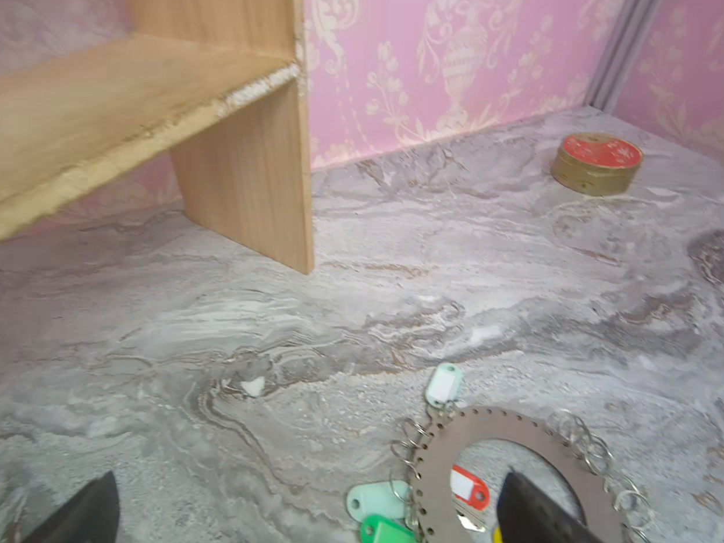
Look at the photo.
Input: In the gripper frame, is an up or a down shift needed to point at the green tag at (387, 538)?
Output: Down.
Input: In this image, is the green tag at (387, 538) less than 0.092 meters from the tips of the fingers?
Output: No.
